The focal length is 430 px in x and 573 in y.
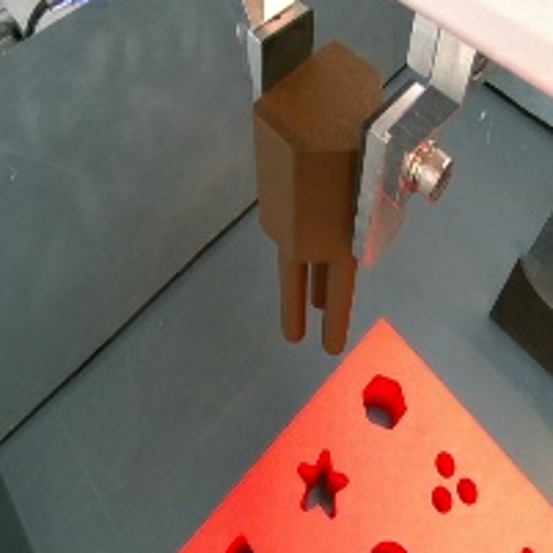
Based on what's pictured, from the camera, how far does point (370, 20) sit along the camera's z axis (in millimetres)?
535

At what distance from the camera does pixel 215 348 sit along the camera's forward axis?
42.4 cm

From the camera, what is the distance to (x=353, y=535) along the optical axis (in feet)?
0.987

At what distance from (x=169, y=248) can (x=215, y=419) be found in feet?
0.467

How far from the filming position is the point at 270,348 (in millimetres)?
422

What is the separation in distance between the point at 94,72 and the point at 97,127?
0.038 metres

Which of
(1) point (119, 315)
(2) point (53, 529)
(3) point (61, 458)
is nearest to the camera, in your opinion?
(2) point (53, 529)

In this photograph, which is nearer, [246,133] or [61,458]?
[61,458]

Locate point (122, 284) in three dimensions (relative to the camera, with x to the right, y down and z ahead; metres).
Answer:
(-0.151, 0.006, 0.430)

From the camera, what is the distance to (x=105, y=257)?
421 mm

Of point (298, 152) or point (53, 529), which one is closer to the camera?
point (298, 152)

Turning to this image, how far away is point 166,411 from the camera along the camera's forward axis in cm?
40.1

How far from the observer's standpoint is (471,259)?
45.2cm

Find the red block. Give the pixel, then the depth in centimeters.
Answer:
[408, 499], 30.9 centimeters

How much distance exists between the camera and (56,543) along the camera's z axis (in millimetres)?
358

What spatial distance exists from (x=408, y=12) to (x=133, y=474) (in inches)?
20.91

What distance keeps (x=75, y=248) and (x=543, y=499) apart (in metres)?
0.420

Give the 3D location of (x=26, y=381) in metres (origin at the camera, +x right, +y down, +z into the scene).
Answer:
(-0.226, 0.071, 0.398)
